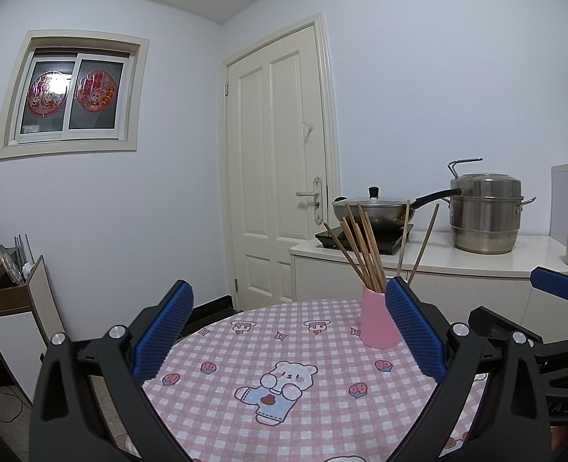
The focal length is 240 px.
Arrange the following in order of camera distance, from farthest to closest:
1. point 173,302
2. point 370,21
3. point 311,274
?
1. point 370,21
2. point 311,274
3. point 173,302

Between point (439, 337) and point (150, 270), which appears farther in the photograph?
point (150, 270)

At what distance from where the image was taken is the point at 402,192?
3.303ft

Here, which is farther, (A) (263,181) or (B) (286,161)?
(A) (263,181)

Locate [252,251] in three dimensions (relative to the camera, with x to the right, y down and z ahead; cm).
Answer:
(-22.0, 14.5, 170.7)

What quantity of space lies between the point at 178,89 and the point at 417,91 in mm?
1563

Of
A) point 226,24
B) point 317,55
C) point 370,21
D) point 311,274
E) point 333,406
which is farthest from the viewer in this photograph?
point 226,24

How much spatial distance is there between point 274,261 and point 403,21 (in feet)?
5.375

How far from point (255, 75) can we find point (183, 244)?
130.1cm

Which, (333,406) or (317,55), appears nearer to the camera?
(333,406)

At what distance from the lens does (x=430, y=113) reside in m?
0.844

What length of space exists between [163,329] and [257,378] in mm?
296

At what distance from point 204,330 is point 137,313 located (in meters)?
1.286

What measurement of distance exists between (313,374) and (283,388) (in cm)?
5.3

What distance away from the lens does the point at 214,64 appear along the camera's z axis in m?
1.606

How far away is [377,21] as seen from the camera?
0.851 meters

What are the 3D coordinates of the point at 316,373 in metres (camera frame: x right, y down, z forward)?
(0.047, 0.218, 0.321)

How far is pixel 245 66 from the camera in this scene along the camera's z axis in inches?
58.27

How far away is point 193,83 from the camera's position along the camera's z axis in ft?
4.946

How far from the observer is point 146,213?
4.581 feet

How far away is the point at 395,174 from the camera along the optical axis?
101.2 centimetres

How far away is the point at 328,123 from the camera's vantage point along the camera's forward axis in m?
1.171

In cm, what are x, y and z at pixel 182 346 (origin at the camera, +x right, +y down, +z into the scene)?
(-18.8, 21.6, 38.7)
